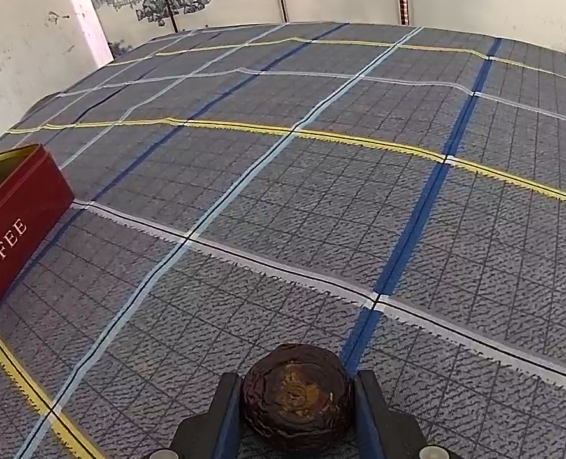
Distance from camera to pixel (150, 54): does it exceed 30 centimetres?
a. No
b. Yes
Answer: b
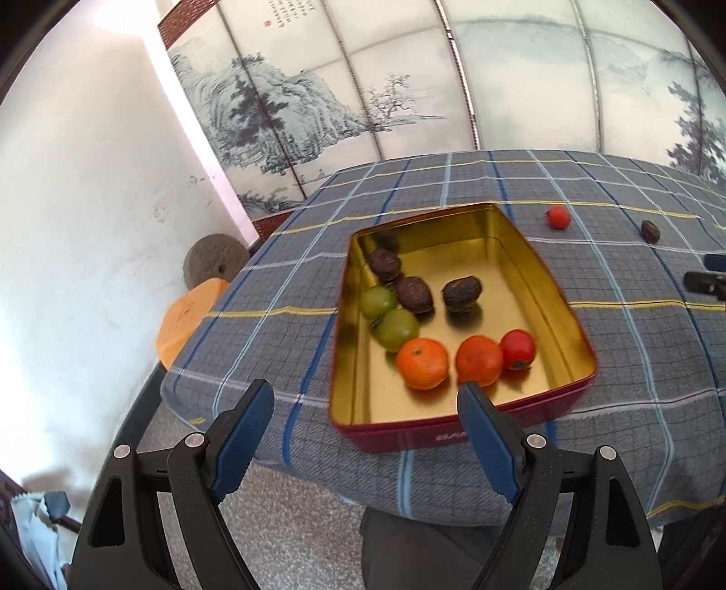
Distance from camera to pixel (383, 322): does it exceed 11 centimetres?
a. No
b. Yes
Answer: b
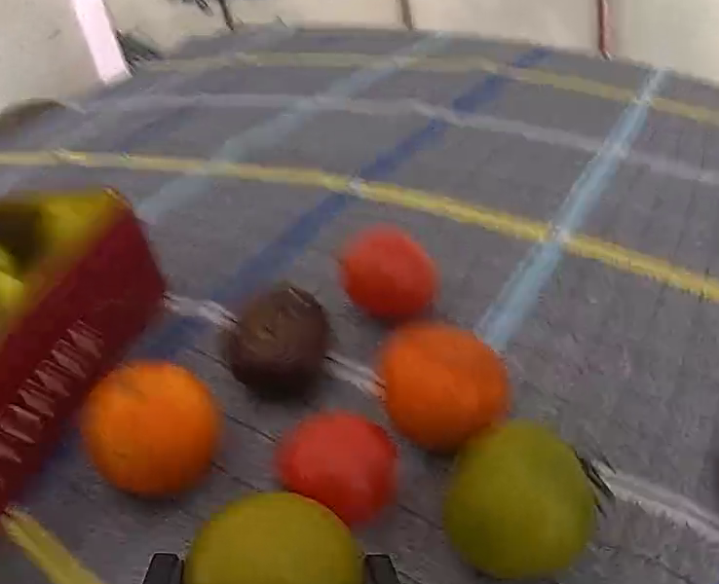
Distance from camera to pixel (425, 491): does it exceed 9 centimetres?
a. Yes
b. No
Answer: a
